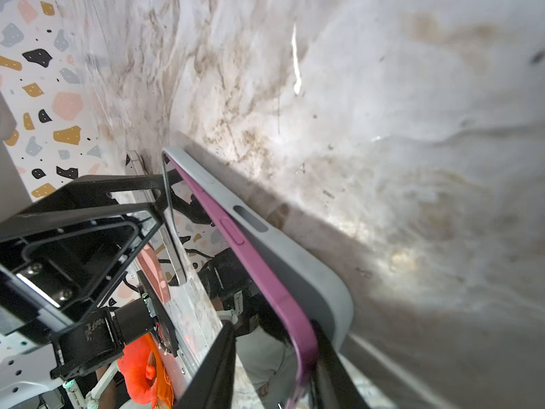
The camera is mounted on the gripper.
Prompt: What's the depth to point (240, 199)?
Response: Close to 11.2 centimeters.

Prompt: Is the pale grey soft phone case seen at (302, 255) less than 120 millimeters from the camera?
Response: yes

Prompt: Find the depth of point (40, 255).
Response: 12.6 centimeters from the camera.

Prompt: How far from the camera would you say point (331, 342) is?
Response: That's 7.8 centimeters.

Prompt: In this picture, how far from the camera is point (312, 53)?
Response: It's 6.8 centimeters away.

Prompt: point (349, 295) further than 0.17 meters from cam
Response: no

